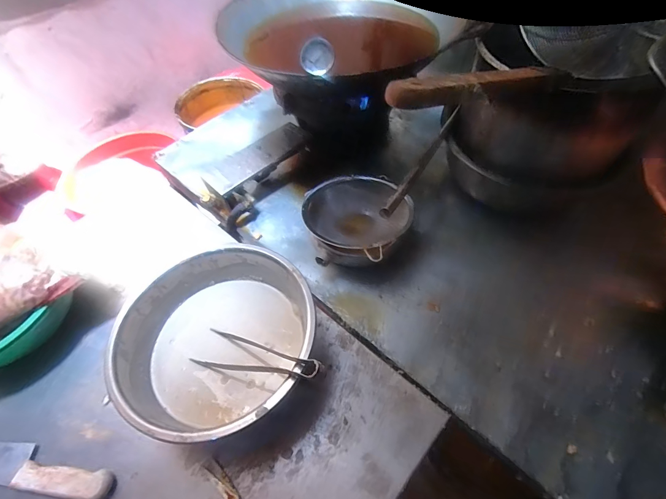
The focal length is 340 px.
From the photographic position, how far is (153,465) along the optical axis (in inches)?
18.53

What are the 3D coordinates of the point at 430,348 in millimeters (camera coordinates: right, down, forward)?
(155, 157, 547)

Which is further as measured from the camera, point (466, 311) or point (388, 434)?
point (466, 311)

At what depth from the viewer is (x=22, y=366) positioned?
61.6 centimetres

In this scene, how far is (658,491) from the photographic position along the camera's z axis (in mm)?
426

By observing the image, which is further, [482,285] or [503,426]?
[482,285]

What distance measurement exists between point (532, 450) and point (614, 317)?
10.79 inches

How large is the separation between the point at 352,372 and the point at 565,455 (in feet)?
0.986

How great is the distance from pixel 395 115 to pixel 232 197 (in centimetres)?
50.4

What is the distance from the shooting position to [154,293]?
516mm

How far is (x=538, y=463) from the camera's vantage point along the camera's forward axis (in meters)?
0.454

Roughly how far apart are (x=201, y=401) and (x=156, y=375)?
8.1 centimetres

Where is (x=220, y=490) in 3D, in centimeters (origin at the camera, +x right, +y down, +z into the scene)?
(-14.7, 31.5, 45.0)

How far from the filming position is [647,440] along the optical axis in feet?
1.514

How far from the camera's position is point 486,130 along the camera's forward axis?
575 mm

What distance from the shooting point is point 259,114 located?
984mm

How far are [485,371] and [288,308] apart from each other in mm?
317

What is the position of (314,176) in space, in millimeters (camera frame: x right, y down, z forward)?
(-42, -170, 799)

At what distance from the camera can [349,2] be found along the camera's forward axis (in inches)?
34.95

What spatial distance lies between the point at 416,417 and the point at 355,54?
1294mm
